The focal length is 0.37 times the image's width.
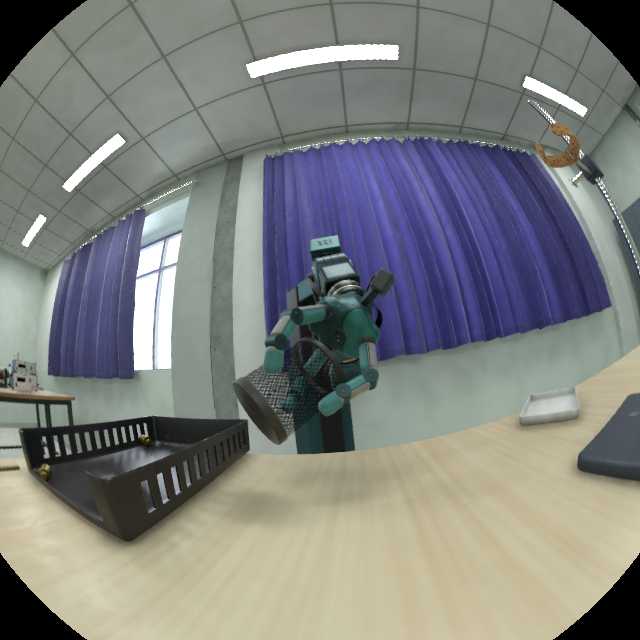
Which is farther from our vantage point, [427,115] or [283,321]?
[427,115]

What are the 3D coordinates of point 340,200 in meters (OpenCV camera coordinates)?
(0.152, -0.888, 1.618)

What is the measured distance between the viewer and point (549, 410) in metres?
0.26

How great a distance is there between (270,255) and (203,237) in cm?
75.5

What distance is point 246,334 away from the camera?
155.1 cm

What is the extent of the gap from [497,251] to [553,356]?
0.94 meters

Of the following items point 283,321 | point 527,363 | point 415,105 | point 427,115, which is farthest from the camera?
point 427,115

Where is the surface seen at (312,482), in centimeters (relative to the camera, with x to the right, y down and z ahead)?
(-1.0, 20.6, 25.4)

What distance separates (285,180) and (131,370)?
2.09 m

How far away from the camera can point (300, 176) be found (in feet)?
5.60

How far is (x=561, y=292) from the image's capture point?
119.3 centimetres

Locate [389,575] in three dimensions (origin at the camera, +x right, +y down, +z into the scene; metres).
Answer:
(0.043, 0.159, 0.082)

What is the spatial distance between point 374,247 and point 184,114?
6.938 ft

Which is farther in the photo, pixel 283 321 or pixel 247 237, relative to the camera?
pixel 247 237

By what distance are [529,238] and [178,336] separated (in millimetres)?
2924

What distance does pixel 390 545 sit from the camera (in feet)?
0.37

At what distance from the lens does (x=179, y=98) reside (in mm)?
1157

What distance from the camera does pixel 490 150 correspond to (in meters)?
1.55

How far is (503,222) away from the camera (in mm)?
1403

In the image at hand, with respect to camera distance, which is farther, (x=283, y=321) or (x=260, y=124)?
(x=260, y=124)

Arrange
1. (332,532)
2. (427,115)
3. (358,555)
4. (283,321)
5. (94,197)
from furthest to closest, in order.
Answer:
(94,197) → (427,115) → (283,321) → (332,532) → (358,555)

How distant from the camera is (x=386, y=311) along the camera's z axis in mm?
1345

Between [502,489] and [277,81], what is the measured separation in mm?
2476
